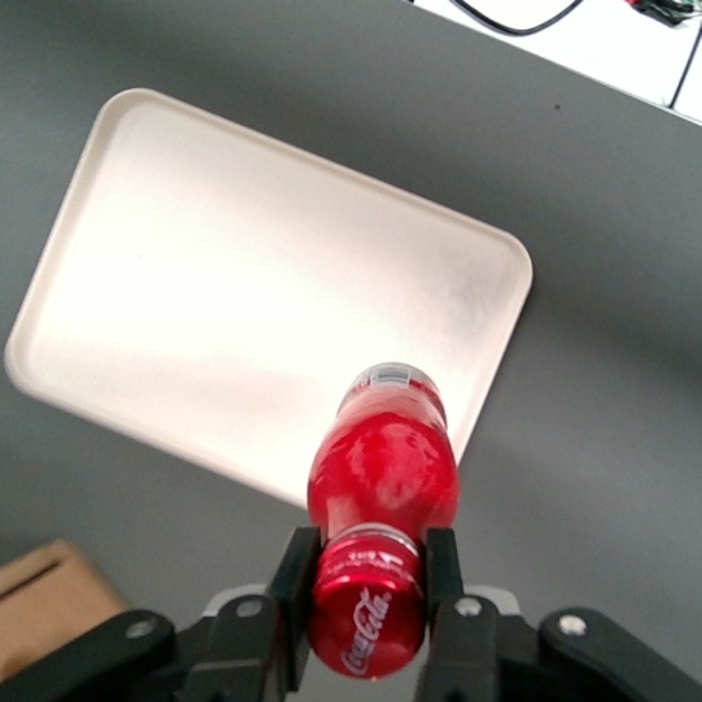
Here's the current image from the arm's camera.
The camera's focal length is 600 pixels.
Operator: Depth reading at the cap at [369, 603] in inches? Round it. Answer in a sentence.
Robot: I'd say 5 inches.
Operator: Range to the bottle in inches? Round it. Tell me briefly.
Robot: About 6 inches from the camera.
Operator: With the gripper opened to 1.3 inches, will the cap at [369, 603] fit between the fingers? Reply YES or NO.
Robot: YES
